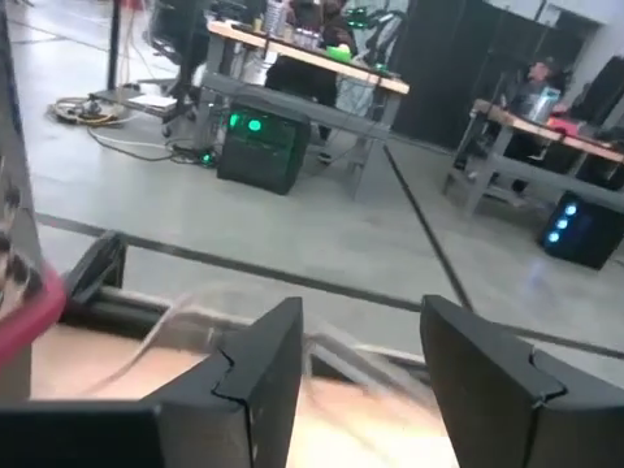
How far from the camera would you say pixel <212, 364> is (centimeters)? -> roughly 6.8 centimeters
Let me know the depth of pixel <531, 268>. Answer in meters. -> roughly 3.053 meters
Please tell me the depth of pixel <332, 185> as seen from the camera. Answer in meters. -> roughly 3.375 meters
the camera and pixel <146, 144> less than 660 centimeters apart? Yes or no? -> yes
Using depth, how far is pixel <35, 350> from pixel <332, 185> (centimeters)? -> roughly 317.5 centimeters
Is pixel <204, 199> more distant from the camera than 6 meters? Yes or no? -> no
